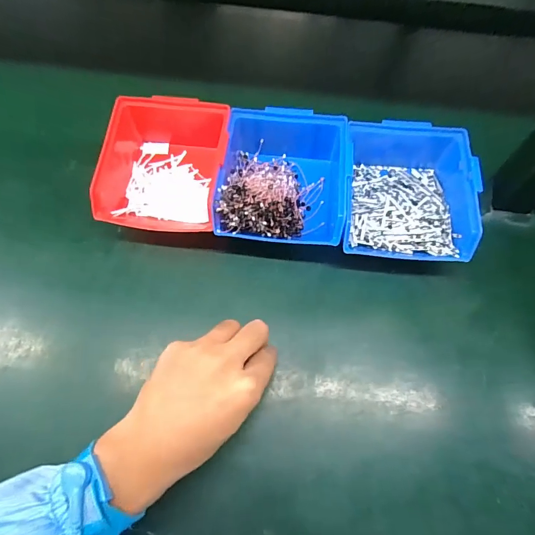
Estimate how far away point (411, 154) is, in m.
0.355
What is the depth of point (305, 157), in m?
0.350
